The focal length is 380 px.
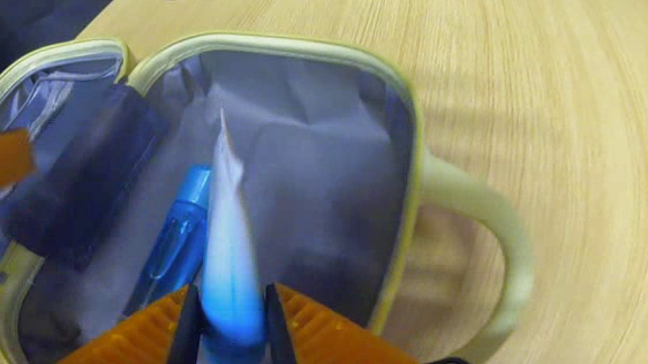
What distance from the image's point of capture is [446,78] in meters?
0.304

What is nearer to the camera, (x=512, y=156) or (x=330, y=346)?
(x=330, y=346)

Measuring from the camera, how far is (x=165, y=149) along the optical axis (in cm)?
28.8

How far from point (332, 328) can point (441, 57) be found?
28.3 cm

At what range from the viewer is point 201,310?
132mm

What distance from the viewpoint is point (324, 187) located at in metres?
0.269

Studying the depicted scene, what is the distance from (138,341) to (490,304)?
210 mm

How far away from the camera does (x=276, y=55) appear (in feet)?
0.853

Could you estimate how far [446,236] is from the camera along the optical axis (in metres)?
0.246

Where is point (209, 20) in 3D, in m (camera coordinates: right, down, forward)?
(-0.126, -0.218, 0.398)

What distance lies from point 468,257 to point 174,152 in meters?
0.237

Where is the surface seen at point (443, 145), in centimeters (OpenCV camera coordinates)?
(9.1, -2.9, 27.8)

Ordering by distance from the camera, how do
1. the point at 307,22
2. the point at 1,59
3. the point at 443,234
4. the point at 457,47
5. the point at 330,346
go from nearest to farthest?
the point at 330,346 → the point at 443,234 → the point at 457,47 → the point at 307,22 → the point at 1,59

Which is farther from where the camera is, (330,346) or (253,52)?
(253,52)

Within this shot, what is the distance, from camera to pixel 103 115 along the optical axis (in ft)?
0.777

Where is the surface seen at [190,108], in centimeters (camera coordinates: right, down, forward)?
(-10.9, -7.0, 29.8)

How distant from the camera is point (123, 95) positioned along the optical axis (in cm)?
24.4

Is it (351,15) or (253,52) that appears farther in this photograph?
(351,15)

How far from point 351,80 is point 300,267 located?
14.7 cm

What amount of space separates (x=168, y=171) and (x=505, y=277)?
0.858ft

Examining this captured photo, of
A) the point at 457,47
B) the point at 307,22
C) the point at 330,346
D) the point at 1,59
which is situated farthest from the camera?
the point at 1,59

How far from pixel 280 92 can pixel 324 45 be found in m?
0.058

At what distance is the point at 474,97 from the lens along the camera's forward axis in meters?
0.291
